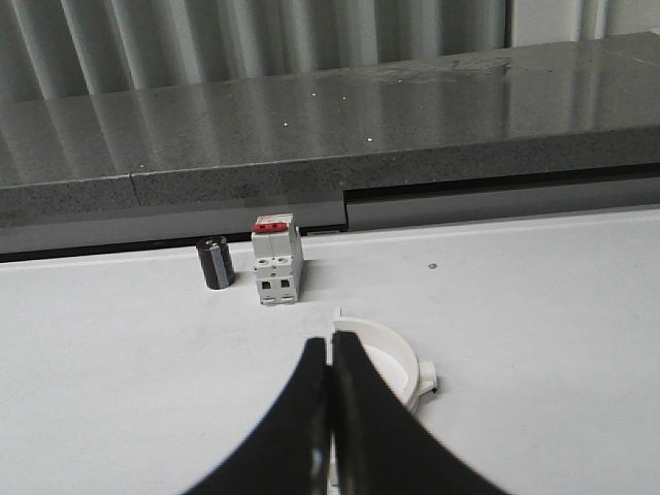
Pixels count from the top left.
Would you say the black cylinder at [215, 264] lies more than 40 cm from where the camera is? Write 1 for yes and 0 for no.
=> 1
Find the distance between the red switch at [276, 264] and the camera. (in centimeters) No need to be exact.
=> About 46 cm
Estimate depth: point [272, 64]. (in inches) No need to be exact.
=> About 43 in
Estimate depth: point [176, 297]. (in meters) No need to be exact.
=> About 0.50 m
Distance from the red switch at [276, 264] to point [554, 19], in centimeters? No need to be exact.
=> About 88 cm
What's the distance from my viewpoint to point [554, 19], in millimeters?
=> About 1017 mm
